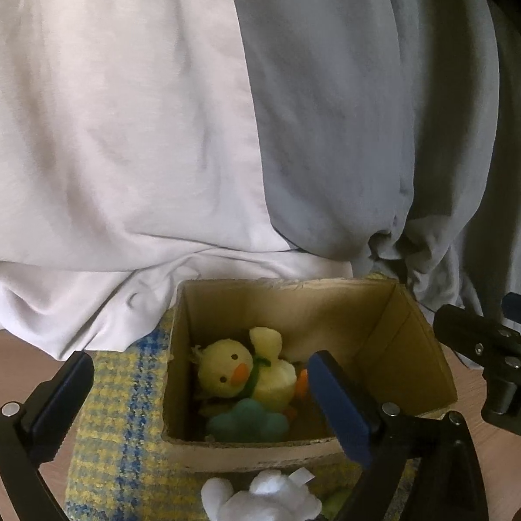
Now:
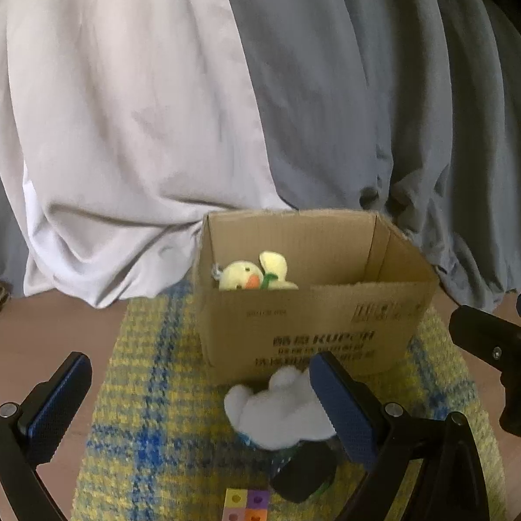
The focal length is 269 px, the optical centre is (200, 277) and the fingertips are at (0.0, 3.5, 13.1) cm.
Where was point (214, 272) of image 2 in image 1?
[192, 353]
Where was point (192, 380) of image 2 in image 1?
[167, 463]
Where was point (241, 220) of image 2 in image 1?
[227, 291]
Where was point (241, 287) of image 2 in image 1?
[225, 380]
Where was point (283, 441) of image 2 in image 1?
out of view
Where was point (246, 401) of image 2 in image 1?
[224, 504]
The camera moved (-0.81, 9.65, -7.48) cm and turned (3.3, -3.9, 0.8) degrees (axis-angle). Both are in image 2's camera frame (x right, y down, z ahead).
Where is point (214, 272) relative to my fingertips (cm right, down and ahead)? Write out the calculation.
Match in image 1: (192, 353)
Lens distortion: small
Without the rotation = (192, 353) rotated by (-3.3, 3.9, -0.8) degrees = (212, 370)
Parallax in y = 370 - 272 = 98 px
Pixels from centre = 370 - 277 = 93 px
Depth = (focal length * move down - pixels from centre * move ahead) / parallax = (269 * 9.65 - 93 * (-7.48)) / 98 = (2595.85 - (-695.64)) / 98 = 3291.49 / 98 = 33.6 cm
Right of the camera = (x - centre x) * depth / focal length = (214 - 200) * 33.6 / 269 = 1.7 cm
Down from the camera = (y - centre y) * depth / focal length = (272 - 277) * 33.6 / 269 = -0.6 cm
Offset = (right, down, depth) - fingertips = (1.7, -0.6, 33.6) - (0.0, 3.5, 13.1) = (1.7, -4.1, 20.5) cm
Between the fingers? no
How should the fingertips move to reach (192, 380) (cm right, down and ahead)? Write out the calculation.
Match in image 1: (167, 463)
Lens distortion: too large to triangulate
Depth ~ 31.1 cm
Right of the camera ~ -1.0 cm
Down from the camera ~ 12.6 cm
Offset = (right, down, depth) - fingertips = (-1.0, 12.6, 31.1) - (0.0, 3.5, 13.1) = (-1.0, 9.1, 18.0) cm
Between the fingers? no
